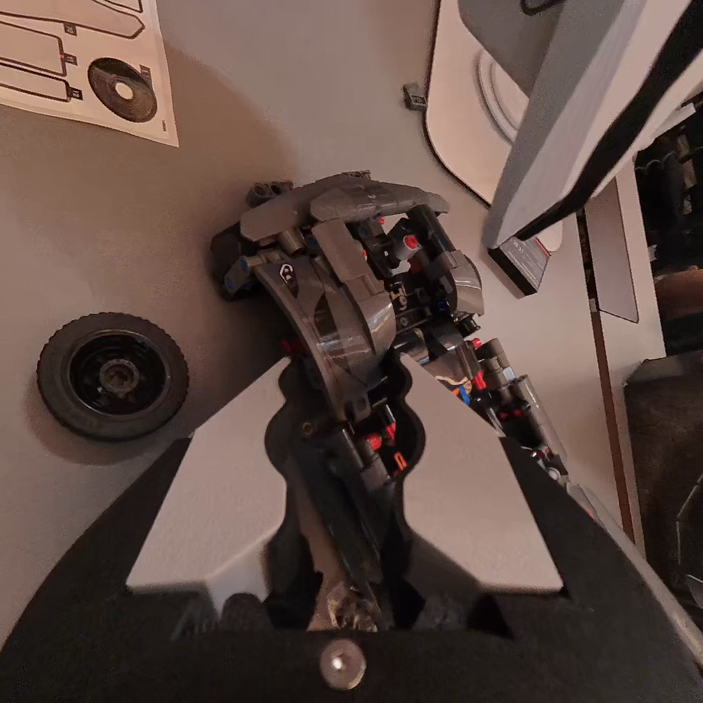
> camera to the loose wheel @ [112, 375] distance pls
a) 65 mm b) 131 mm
b)
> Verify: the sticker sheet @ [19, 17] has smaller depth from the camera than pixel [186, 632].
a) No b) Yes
a)
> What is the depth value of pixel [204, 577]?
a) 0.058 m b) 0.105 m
a)
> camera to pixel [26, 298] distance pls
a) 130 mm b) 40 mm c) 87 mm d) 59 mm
a)
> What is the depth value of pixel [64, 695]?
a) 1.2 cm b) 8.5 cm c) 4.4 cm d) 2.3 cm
c)
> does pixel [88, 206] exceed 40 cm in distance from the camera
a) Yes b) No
b)
